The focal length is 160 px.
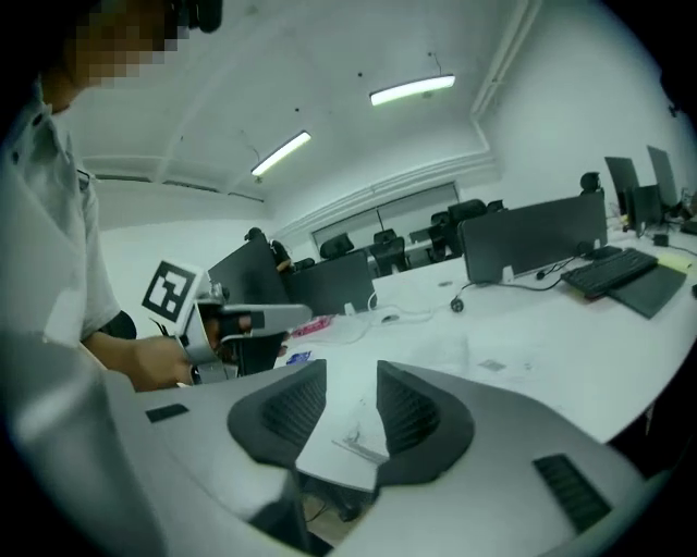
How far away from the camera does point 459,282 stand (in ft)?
2.164

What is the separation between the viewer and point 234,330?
0.145 metres

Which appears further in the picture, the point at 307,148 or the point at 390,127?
the point at 307,148

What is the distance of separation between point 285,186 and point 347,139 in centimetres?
172.2

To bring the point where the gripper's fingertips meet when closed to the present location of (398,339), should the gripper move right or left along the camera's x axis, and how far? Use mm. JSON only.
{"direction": "right", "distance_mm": 138}

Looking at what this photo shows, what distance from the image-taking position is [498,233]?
0.451 metres

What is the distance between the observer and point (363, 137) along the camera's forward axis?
2.558m

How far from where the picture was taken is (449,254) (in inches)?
99.42

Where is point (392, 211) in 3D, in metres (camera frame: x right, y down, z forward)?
(0.924, -1.487, 3.458)

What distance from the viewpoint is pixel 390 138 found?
2.452 m

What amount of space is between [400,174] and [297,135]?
180.3cm

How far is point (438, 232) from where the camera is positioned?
8.196 ft

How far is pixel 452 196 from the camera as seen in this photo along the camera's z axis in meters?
2.971

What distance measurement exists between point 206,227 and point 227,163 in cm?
128.7

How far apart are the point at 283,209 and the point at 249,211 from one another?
84.7 cm

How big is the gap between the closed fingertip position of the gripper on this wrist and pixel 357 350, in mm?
374

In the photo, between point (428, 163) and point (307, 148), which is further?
point (307, 148)

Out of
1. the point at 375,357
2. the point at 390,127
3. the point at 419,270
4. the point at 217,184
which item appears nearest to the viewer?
the point at 375,357

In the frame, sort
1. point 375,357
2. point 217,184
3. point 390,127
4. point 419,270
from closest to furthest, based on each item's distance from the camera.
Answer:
1. point 375,357
2. point 419,270
3. point 390,127
4. point 217,184

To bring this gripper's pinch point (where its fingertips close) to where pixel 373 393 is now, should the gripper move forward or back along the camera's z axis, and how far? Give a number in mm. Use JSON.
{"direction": "forward", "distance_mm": 179}

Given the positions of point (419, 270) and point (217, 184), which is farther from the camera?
point (217, 184)

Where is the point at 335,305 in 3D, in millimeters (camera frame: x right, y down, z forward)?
(-69, 123, 742)

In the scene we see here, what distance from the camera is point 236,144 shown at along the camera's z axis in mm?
1988

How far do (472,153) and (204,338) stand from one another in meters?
3.736

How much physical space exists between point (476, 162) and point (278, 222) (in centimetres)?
447.9

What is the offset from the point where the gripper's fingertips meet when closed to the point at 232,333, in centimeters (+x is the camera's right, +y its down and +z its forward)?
(-11.5, 0.4, 3.8)

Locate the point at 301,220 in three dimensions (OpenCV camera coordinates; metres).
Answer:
(-1.113, -1.296, 3.476)
